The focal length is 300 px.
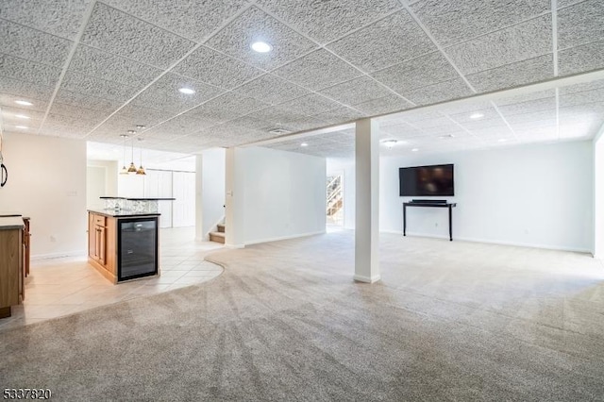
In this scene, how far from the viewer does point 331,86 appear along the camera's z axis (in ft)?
10.5

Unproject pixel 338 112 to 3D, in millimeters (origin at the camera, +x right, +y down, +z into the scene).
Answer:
(513, -1245, 4191)

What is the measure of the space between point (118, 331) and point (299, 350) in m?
1.69

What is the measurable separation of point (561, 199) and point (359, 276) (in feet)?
19.3

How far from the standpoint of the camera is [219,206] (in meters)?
8.77

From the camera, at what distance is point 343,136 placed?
20.9 ft

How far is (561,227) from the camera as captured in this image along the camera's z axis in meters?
6.91

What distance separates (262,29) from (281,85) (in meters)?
1.07

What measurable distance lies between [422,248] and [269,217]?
4.02 metres

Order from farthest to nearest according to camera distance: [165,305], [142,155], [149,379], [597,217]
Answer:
[142,155] → [597,217] → [165,305] → [149,379]

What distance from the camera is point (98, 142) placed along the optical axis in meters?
6.88

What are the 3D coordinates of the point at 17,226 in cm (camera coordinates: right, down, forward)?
(-292, 27, 304)

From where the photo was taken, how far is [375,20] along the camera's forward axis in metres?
1.99

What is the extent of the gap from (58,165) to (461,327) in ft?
24.7

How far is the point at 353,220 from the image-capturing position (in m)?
11.4

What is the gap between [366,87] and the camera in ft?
10.6

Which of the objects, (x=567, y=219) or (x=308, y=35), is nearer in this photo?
(x=308, y=35)

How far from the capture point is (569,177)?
22.3 feet

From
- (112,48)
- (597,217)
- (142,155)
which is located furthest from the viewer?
(142,155)

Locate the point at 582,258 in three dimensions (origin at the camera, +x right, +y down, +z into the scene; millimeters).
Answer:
(5613, 1141, 5938)

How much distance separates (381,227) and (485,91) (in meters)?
7.27

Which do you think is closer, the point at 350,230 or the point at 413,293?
the point at 413,293

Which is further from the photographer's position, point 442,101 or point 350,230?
point 350,230
